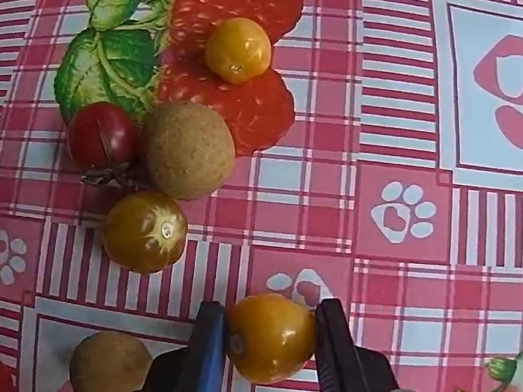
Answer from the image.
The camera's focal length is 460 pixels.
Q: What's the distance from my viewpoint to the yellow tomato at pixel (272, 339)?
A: 4.3 in or so.
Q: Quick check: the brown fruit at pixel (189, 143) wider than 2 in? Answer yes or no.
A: no
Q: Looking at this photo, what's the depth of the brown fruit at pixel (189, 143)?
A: Maybe 4.5 in.
